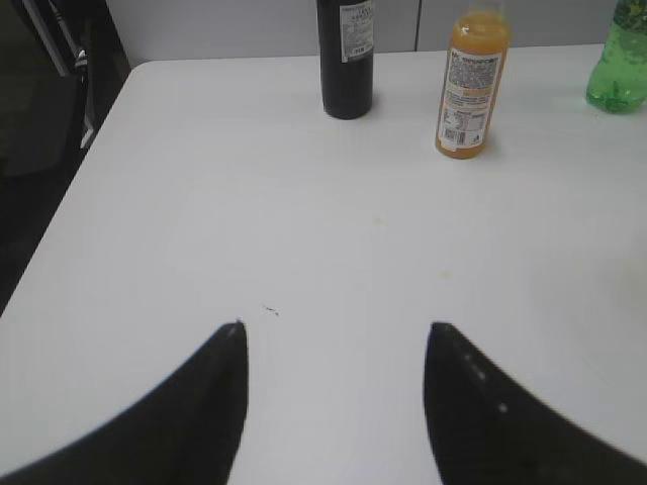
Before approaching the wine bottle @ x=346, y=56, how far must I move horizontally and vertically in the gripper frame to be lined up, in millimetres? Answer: Right: 15 mm and up: 59 mm.
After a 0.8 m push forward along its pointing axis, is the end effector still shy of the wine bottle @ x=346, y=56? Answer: No.
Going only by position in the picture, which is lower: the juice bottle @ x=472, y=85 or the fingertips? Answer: The fingertips.
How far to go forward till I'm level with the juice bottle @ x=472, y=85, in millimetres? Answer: 364 mm.
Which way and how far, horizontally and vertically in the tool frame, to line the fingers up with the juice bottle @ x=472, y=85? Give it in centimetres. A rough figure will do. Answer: Right: 13 cm and up: 4 cm.
